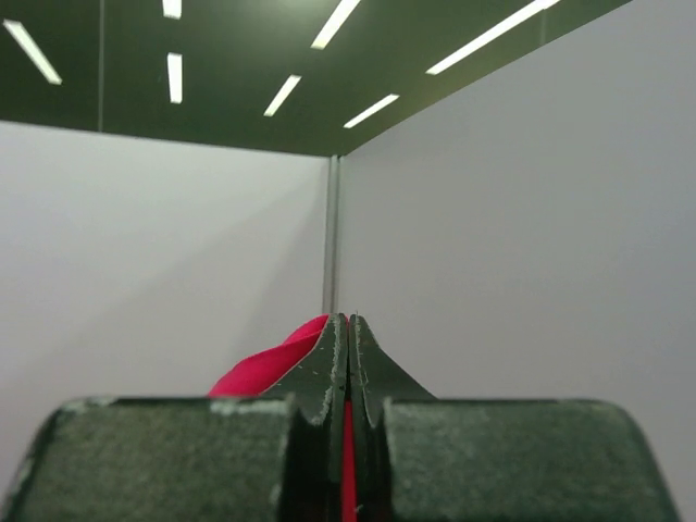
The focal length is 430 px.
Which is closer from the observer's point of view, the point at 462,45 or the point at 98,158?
the point at 98,158

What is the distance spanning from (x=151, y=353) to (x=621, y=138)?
0.822 meters

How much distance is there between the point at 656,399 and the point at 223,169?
76.7 centimetres

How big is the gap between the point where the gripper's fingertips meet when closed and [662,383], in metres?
0.314

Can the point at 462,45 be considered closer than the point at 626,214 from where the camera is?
No

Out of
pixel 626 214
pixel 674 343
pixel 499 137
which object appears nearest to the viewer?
pixel 674 343

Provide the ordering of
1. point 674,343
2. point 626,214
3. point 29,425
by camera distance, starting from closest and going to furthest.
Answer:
point 674,343 < point 626,214 < point 29,425

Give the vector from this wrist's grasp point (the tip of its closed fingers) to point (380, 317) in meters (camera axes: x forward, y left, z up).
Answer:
(0.588, -0.050, -0.069)

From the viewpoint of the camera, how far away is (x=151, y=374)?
825 millimetres

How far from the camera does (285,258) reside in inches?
35.35

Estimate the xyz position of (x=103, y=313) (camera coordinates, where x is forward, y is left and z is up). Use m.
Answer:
(0.785, 0.462, -0.089)

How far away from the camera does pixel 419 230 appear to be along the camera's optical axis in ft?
2.090

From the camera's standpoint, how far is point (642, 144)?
0.351 metres

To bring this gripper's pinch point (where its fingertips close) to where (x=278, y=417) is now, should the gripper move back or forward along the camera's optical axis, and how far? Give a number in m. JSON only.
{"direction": "back", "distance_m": 0.114}

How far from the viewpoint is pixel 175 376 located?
84.2 centimetres

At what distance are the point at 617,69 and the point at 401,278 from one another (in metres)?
0.395

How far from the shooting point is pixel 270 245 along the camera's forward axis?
88.4 cm

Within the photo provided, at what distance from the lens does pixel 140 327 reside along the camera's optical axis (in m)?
0.810

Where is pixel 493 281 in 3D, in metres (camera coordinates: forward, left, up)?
(0.499, -0.165, -0.018)

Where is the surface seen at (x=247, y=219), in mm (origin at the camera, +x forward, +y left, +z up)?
(863, 213, 94)

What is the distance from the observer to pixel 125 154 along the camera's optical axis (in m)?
0.777

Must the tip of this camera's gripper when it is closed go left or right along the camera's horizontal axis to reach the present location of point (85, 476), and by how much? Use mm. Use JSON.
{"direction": "left", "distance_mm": 17}

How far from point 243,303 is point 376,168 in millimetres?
386

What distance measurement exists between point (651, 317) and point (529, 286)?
0.125 m

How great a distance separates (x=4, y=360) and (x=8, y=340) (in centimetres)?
3.5

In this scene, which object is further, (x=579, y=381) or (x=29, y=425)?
(x=29, y=425)

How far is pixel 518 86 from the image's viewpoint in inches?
18.60
